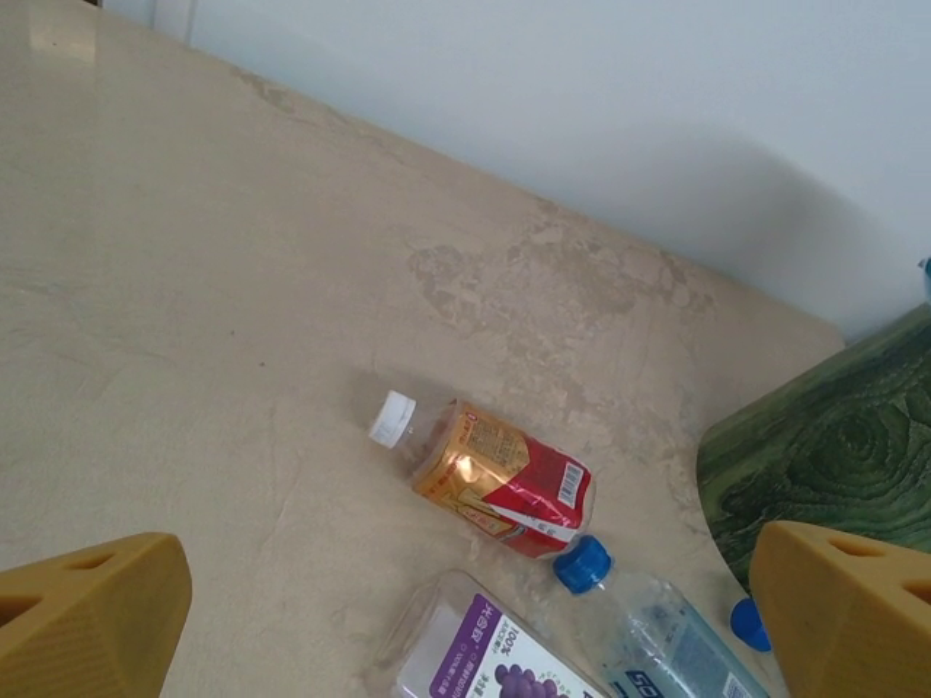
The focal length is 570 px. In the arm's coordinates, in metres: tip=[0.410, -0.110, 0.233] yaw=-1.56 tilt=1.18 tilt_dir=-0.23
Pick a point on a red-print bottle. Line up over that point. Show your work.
Red-print bottle: at (483, 468)
Spot straight below the gripper: (212, 686)
Gap right in the image ≈ 0.102 m
Gap up in the image ≈ 0.103 m
Image right, in the arm's axes = (cos(yaw), sin(yaw)) = (cos(-1.56), sin(-1.56)) = (0.011, -1.000)
Image up, in the arm's axes = (-sin(yaw), cos(yaw)) = (1.000, 0.011)
Move = gap right * image right + gap up * image up = 0.102 * (0.011, -1.000) + 0.103 * (1.000, 0.011) = (0.104, -0.101) m
New position = tip + move = (0.410, -0.110) + (0.104, -0.101) = (0.514, -0.211) m
Length of the move = sqrt(0.104^2 + (-0.101)^2) = 0.145 m
Lined up already (within 0.02 m)? 0.145 >= 0.02, so no
